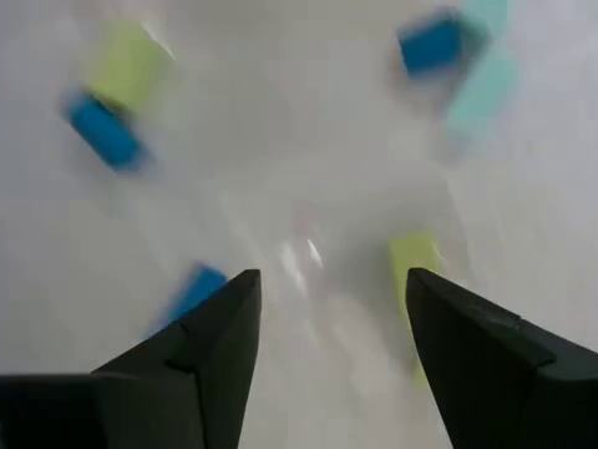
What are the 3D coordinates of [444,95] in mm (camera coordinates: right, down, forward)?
(109, -97, 302)

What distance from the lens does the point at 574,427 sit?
5.2cm

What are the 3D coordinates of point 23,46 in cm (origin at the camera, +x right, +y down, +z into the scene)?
(-24.7, -15.9, 36.3)

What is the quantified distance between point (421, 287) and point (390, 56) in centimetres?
25.8

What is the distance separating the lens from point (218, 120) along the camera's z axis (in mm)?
330

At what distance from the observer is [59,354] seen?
1.113 feet

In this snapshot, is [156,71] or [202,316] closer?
[202,316]

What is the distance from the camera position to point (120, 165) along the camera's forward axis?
0.32 m

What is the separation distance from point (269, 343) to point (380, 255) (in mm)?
108

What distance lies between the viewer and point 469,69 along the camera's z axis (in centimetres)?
29.4

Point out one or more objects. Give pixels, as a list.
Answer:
- yellow-green block (414, 260)

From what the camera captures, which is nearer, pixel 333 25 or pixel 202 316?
pixel 202 316

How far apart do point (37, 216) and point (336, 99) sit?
10.73 inches

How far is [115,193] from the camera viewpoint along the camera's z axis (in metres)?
0.34

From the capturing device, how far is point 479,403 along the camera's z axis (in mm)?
75

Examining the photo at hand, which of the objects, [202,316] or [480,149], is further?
[480,149]

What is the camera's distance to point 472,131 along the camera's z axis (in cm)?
29.2

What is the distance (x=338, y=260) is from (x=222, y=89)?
167 mm
